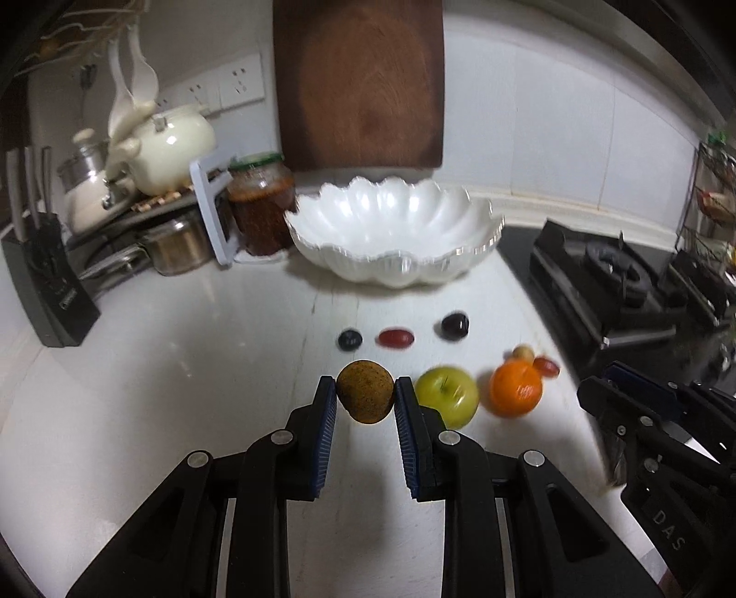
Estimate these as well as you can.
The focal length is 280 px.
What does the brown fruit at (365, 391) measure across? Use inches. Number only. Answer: 1.0
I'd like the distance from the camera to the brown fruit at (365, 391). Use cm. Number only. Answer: 11.2
